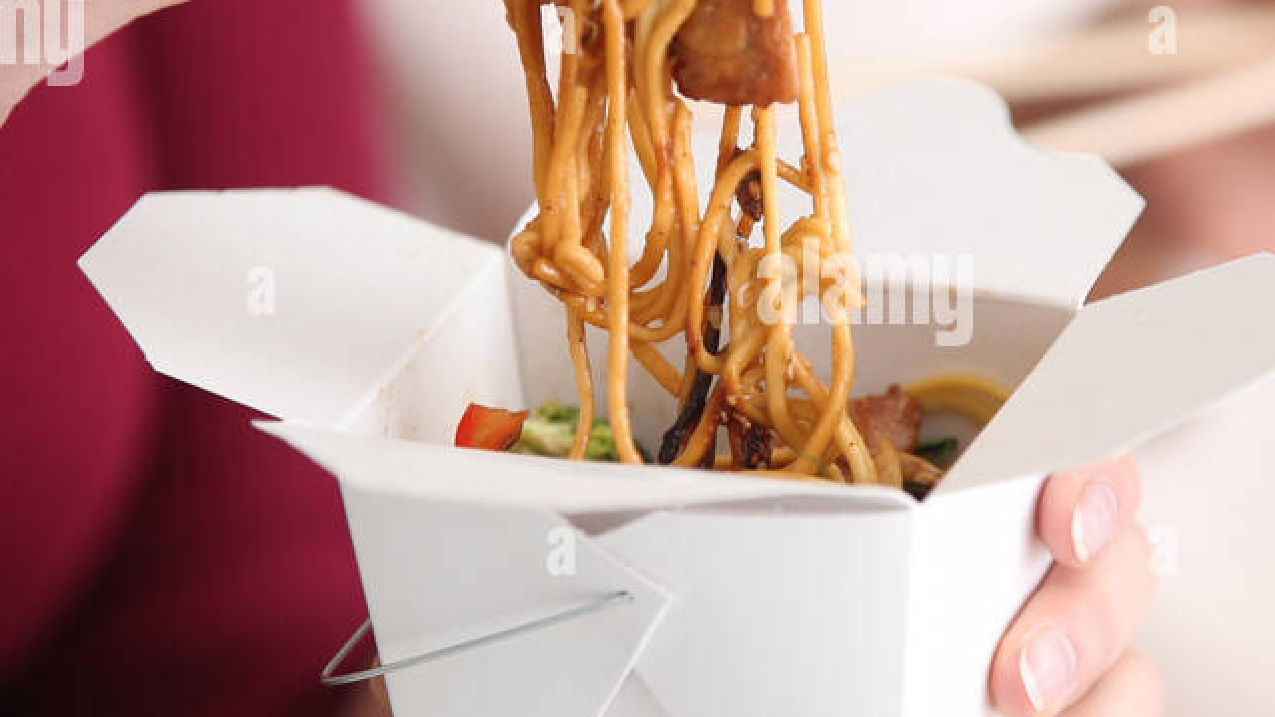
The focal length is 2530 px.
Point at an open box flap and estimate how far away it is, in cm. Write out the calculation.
Position in the image: (277, 293)
Edges: (91, 281), (485, 271)
Apparent span = √((485 - 91)² + (281 - 271)²) = 394 px
True span ≈ 6.6 cm
Depth = focal length · true span / apparent span = 2530 · 6.6 / 394 = 42.4 cm
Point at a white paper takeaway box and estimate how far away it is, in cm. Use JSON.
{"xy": [717, 595], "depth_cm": 37.9}
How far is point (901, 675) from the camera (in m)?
0.376
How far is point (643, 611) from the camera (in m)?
0.380
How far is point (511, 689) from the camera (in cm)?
39.4
